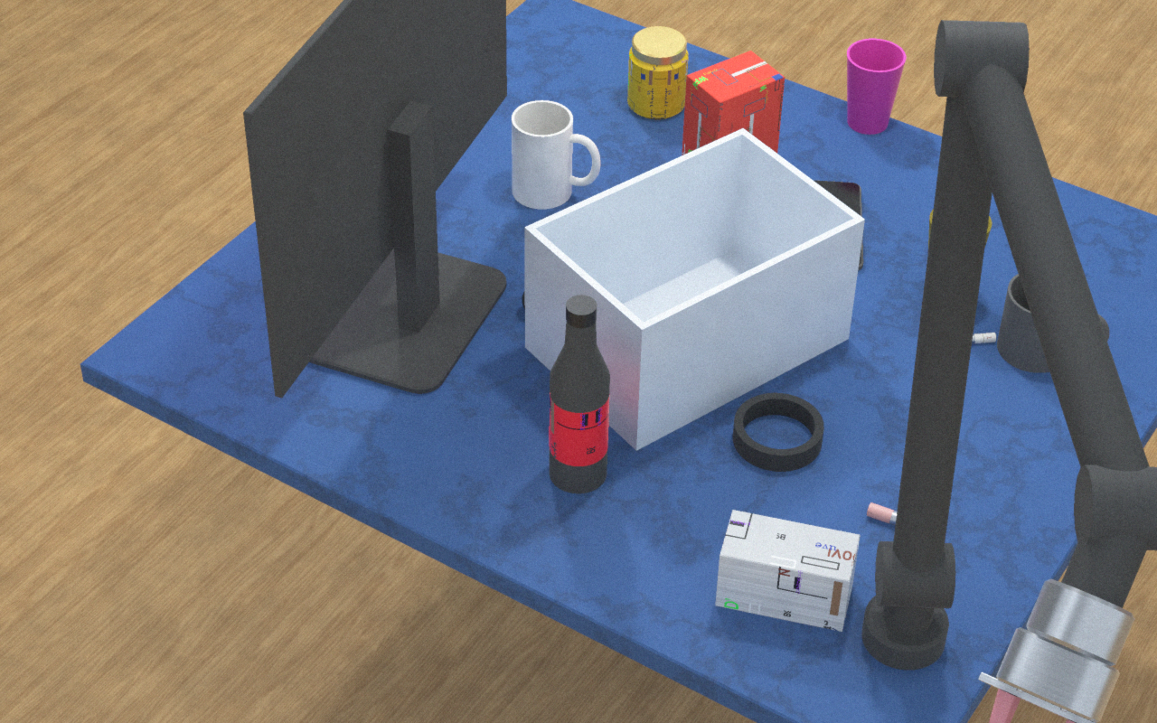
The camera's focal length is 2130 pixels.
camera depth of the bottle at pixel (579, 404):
2.10 meters.
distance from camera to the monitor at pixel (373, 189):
2.19 meters.
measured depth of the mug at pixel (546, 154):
2.48 meters.
